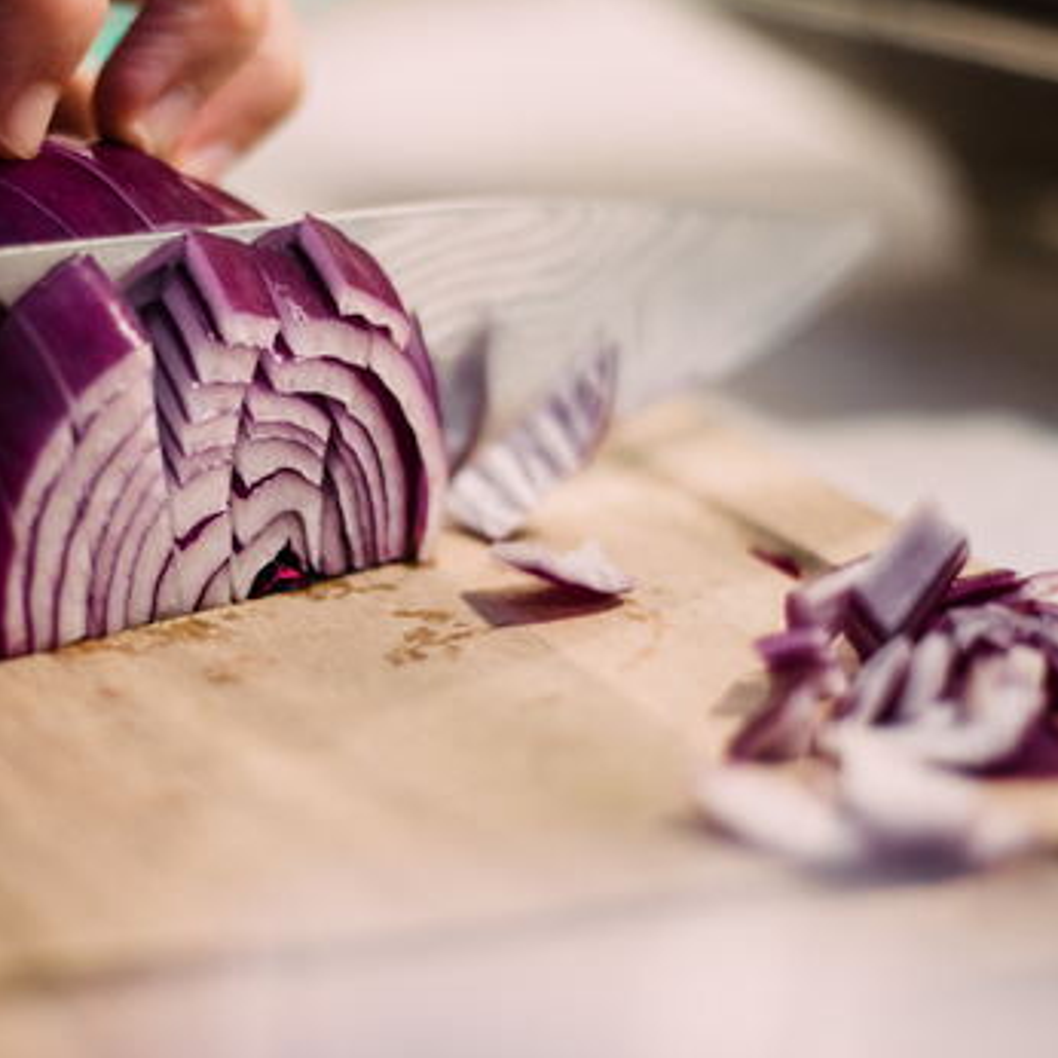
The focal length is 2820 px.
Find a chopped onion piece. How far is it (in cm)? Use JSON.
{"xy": [567, 567], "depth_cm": 38.1}
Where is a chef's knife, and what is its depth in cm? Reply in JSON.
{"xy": [527, 292], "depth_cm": 42.3}
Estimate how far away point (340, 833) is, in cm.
32.3
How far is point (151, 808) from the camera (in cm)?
32.7
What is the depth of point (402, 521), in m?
0.396
